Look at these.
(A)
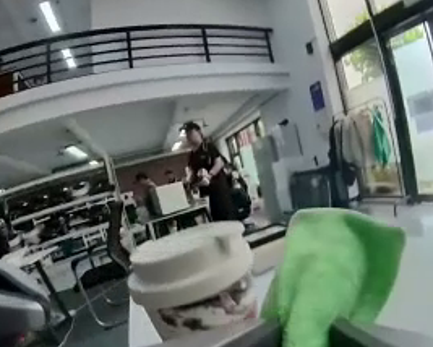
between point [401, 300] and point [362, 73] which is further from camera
point [362, 73]
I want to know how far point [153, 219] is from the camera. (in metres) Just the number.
2.43
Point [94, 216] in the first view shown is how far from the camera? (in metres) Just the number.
3.89
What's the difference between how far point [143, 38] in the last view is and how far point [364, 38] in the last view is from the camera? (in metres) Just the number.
1.09
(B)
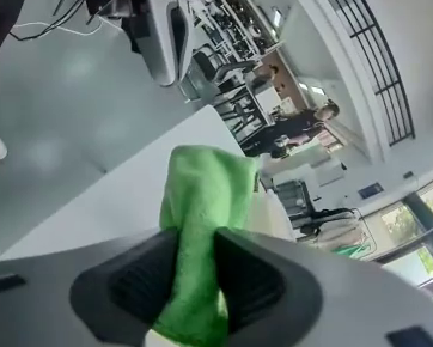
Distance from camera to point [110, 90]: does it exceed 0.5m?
yes
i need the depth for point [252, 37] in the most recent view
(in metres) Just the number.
3.01
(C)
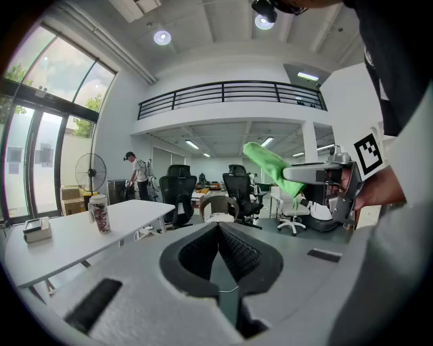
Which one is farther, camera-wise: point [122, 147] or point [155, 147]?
point [155, 147]
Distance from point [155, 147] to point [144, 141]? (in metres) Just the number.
0.79
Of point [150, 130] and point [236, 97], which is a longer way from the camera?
point [150, 130]
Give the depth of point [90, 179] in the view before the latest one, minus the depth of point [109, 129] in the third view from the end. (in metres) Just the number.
-4.41
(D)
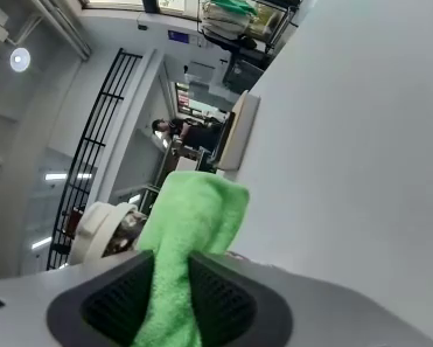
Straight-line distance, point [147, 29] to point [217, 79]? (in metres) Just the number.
1.99
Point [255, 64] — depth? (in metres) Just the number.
3.21
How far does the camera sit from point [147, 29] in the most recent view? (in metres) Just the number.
2.97
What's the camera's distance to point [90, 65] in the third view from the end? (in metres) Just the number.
1.05
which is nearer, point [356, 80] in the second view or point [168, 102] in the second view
point [168, 102] in the second view
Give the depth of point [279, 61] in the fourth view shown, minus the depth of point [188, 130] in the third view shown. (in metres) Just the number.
-2.75
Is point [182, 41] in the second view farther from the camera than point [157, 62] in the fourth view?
no
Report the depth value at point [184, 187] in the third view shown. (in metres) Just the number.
1.35
